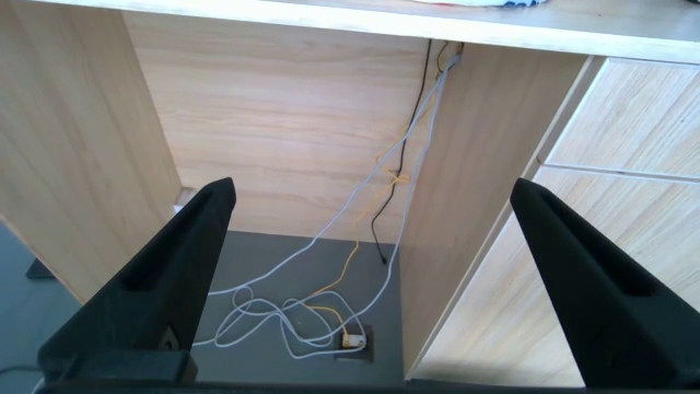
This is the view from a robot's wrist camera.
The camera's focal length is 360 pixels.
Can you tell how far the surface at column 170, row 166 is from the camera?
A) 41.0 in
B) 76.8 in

A

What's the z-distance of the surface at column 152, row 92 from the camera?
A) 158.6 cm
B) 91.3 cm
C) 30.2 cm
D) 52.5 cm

B

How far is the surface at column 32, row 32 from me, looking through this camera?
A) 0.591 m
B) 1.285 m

A

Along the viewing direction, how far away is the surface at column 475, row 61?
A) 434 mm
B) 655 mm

B

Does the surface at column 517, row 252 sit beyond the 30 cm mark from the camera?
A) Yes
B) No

A

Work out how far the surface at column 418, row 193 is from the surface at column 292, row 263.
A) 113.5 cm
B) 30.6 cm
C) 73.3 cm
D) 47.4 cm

D

